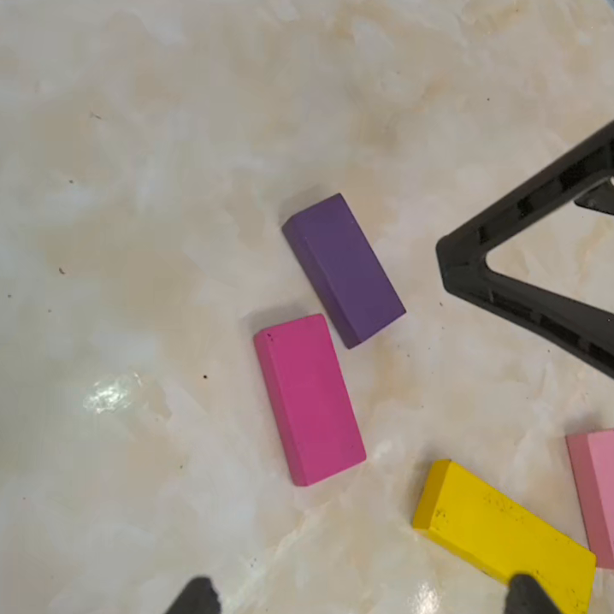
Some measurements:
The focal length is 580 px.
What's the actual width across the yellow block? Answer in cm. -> 3.2
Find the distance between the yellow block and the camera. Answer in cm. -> 24.7
